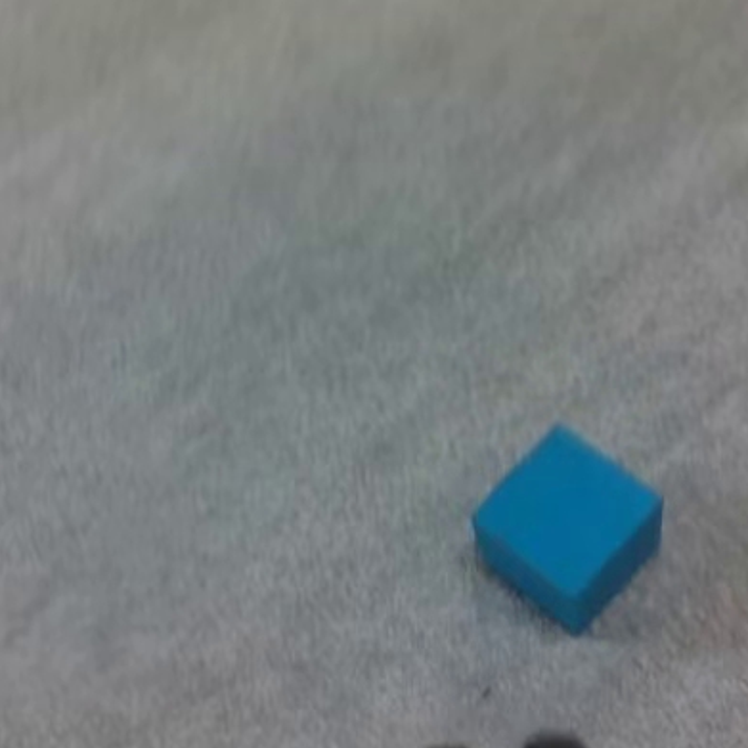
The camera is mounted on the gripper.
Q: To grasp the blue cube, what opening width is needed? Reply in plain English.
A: Best guess: 4.3 cm.
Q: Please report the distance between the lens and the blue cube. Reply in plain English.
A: I'd estimate 28.6 cm.
